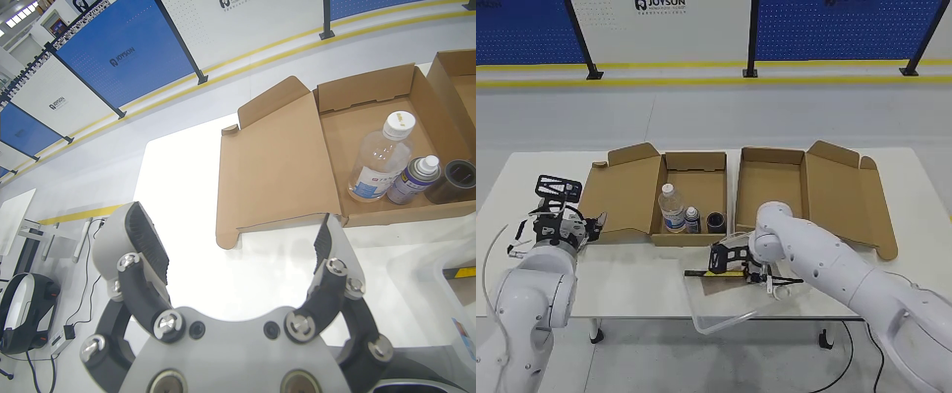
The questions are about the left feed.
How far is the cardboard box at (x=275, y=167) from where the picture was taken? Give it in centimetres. 39.8 cm
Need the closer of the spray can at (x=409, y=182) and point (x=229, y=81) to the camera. The spray can at (x=409, y=182)
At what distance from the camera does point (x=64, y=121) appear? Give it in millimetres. 2822 mm
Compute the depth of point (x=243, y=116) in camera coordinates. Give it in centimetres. 48.5 cm
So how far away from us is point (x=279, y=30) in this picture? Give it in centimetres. 179.2 cm
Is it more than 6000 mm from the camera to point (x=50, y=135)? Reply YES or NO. NO
